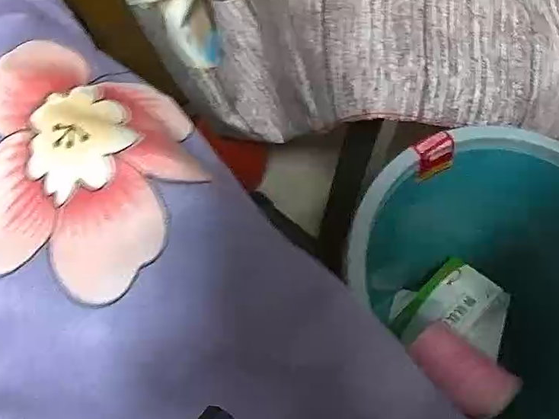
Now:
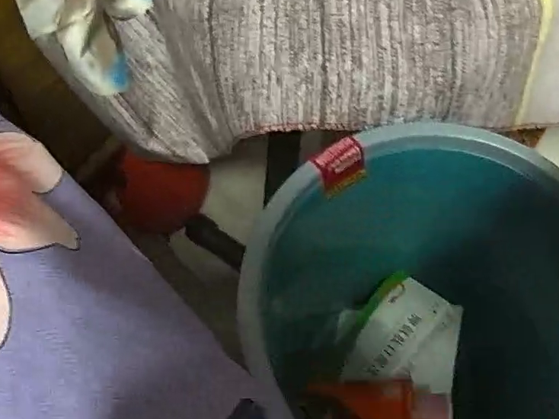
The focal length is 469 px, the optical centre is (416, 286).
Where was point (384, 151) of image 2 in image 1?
[470, 147]
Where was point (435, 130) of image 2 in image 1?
[514, 134]
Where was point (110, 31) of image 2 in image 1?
[206, 9]
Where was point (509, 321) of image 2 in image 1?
[553, 311]
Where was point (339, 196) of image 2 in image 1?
[427, 181]
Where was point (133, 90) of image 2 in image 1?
[223, 67]
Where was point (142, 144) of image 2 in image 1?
[223, 118]
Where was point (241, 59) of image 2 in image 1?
[352, 52]
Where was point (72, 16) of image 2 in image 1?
out of view
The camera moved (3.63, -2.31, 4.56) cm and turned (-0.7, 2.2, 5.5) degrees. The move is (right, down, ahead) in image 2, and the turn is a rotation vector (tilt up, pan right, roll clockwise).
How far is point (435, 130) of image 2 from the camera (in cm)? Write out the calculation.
Same point in image 1: (514, 134)
Lens distortion: too large to triangulate
Depth by eye ≈ 28.1 cm
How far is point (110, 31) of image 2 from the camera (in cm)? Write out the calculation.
Same point in image 1: (206, 9)
Lens distortion: too large to triangulate
Depth by eye ≈ 32.3 cm
